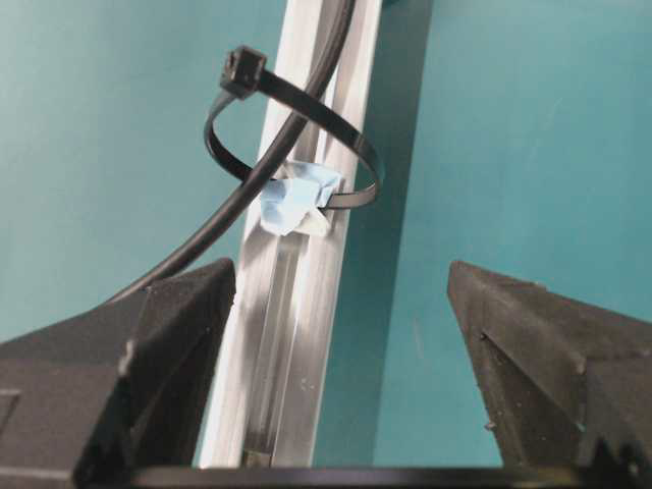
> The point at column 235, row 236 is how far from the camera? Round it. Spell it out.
twenty-one centimetres
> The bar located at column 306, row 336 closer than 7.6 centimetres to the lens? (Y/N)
N
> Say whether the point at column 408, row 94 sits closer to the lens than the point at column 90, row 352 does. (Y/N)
N
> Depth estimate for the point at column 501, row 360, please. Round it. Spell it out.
twelve centimetres
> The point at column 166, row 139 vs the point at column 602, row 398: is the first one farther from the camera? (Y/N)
Y
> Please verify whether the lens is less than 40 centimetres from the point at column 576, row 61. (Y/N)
Y
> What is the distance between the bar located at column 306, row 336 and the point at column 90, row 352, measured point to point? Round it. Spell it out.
ten centimetres
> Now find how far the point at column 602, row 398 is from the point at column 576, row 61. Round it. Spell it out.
nineteen centimetres
